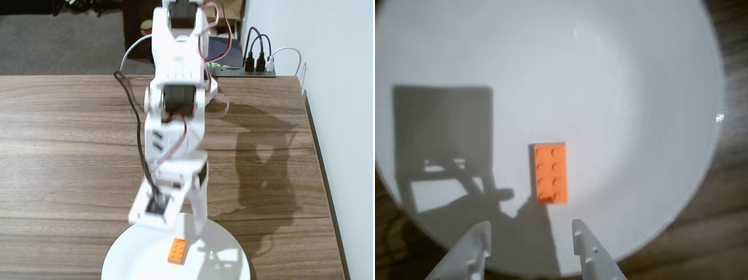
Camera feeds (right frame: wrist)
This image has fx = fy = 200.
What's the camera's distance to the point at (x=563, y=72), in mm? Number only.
124

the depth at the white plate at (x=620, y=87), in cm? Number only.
12.1

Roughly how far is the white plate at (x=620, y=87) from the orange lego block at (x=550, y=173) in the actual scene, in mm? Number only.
66

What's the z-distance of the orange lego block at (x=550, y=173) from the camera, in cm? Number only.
11.7

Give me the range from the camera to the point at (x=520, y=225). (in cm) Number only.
12.5

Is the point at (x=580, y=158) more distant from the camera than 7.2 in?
No.

